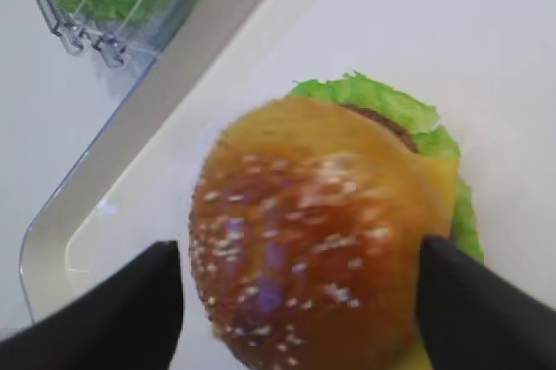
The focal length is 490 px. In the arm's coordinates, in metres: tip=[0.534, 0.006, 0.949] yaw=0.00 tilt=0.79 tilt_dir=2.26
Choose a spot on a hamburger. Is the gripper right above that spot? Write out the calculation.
Hamburger: pixel (302, 203)
Spot straight below the gripper: (308, 292)
Gap right in the picture: about -0.001 m
Gap up in the picture: about 0.023 m
Picture right, in the arm's axes = (cos(yaw), sin(yaw)) = (cos(0.00), sin(0.00)) = (1.000, 0.000)
Picture up, in the arm's axes = (-sin(yaw), cos(yaw)) = (0.000, 1.000)
Move = gap right * picture right + gap up * picture up = -0.001 * (1.000, 0.000) + 0.023 * (0.000, 1.000) = (-0.001, 0.023) m
Goal = tip + move = (0.534, 0.006) + (-0.001, 0.023) = (0.533, 0.029) m
Length of the move = sqrt((-0.001)^2 + 0.023^2) = 0.023 m
Lined up (within 0.02 m)? 0.023 >= 0.02, so no
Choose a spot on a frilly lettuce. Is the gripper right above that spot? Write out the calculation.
Frilly lettuce: pixel (372, 97)
Spot straight below the gripper: (308, 292)
Gap right in the picture: about -0.001 m
Gap up in the picture: about 0.070 m
Picture right, in the arm's axes = (cos(yaw), sin(yaw)) = (cos(0.00), sin(0.00)) = (1.000, 0.000)
Picture up, in the arm's axes = (-sin(yaw), cos(yaw)) = (0.000, 1.000)
Move = gap right * picture right + gap up * picture up = -0.001 * (1.000, 0.000) + 0.070 * (0.000, 1.000) = (-0.001, 0.070) m
Goal = tip + move = (0.534, 0.006) + (-0.001, 0.070) = (0.533, 0.076) m
Length of the move = sqrt((-0.001)^2 + 0.070^2) = 0.070 m
Lined up (within 0.02 m)? 0.070 >= 0.02, so no
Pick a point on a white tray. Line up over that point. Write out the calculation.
White tray: pixel (63, 252)
Spot straight below the gripper: (308, 292)
Gap right in the picture: about -0.243 m
Gap up in the picture: about 0.023 m
Picture right, in the arm's axes = (cos(yaw), sin(yaw)) = (cos(0.00), sin(0.00)) = (1.000, 0.000)
Picture up, in the arm's axes = (-sin(yaw), cos(yaw)) = (0.000, 1.000)
Move = gap right * picture right + gap up * picture up = -0.243 * (1.000, 0.000) + 0.023 * (0.000, 1.000) = (-0.243, 0.023) m
Goal = tip + move = (0.534, 0.006) + (-0.243, 0.023) = (0.291, 0.029) m
Length of the move = sqrt((-0.243)^2 + 0.023^2) = 0.244 m
Lined up already (within 0.02 m)? 0.244 >= 0.02, so no
